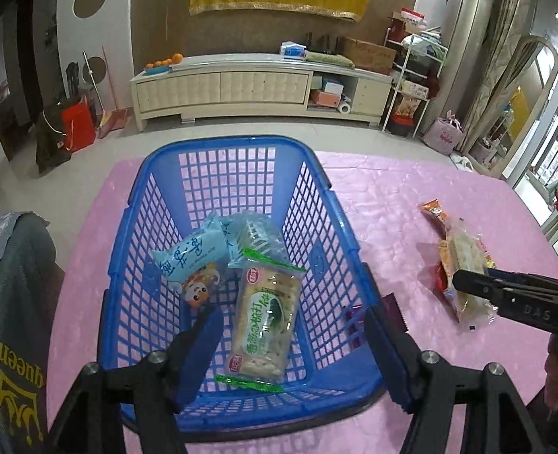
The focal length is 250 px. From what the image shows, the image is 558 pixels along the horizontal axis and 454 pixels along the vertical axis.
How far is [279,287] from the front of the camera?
0.238 meters

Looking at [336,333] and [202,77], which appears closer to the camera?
[336,333]

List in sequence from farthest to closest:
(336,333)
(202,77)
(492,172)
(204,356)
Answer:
(492,172)
(202,77)
(336,333)
(204,356)

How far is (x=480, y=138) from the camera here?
1621 mm

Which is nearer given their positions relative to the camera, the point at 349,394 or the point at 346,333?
the point at 349,394

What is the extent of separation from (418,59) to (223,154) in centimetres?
177.1

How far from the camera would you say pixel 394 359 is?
72 mm

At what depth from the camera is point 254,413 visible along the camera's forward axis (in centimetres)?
9.6

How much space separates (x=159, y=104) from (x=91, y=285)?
1.462m

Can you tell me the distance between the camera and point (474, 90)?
1.288m

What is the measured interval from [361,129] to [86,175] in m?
1.824

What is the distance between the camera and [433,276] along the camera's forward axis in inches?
13.29

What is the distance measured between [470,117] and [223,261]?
2.189 meters

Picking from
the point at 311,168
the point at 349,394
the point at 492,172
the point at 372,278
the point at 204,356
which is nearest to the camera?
the point at 204,356

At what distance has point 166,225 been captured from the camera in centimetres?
26.6

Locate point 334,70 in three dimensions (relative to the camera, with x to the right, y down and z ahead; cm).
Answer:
(33.3, -99.4, 131.0)

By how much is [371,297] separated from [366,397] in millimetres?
68

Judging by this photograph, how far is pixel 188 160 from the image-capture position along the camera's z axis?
260 millimetres

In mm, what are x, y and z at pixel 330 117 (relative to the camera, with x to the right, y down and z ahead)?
(350, -771, 1587)

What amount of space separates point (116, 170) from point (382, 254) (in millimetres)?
529

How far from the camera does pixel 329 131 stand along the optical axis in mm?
1501

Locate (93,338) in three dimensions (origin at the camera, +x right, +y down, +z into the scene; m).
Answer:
(-0.234, 0.131, 0.219)

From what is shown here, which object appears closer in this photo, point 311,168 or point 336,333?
point 336,333
